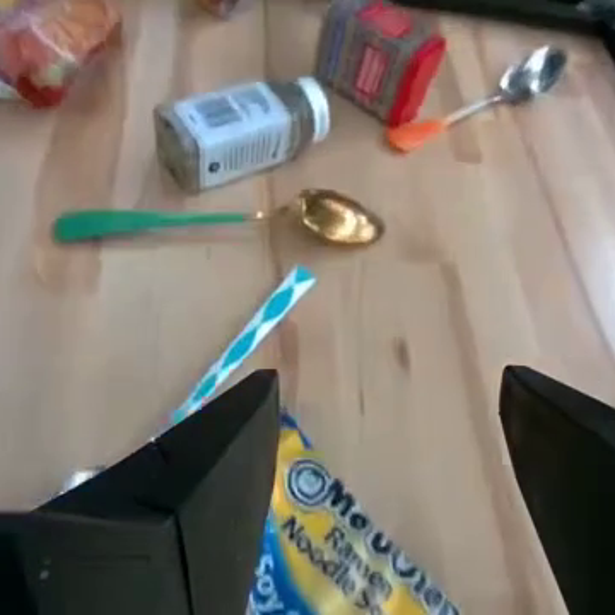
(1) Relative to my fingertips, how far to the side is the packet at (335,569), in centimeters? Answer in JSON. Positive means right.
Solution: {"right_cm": -1.7}
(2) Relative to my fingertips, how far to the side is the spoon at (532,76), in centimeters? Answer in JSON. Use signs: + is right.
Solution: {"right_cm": 14.3}
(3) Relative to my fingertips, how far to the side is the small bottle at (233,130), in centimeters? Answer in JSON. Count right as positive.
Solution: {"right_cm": -8.2}
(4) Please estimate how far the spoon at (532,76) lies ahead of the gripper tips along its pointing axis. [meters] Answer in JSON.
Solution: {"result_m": 0.412}
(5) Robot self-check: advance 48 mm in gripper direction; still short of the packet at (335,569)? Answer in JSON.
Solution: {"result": true}
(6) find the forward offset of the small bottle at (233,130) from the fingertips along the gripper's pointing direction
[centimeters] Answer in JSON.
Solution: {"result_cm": 25.6}
